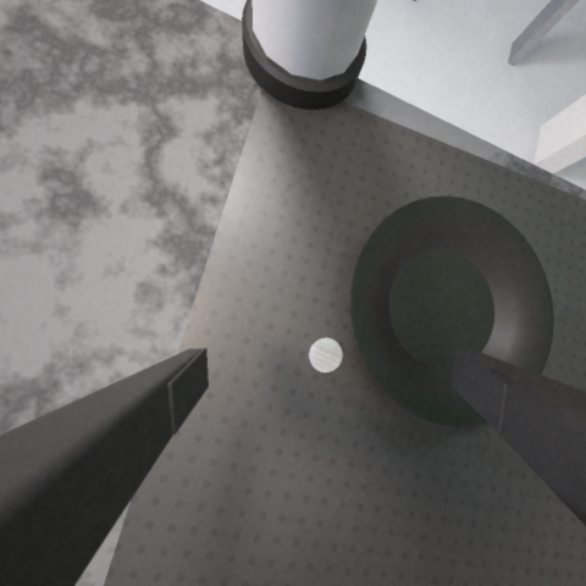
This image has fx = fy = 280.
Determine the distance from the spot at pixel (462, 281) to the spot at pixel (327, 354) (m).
0.119
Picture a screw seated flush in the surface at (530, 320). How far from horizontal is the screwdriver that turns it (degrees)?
60
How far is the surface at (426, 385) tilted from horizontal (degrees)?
29
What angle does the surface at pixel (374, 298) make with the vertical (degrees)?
61
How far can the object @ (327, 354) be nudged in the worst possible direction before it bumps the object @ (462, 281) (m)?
0.019
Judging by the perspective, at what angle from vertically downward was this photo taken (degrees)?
10
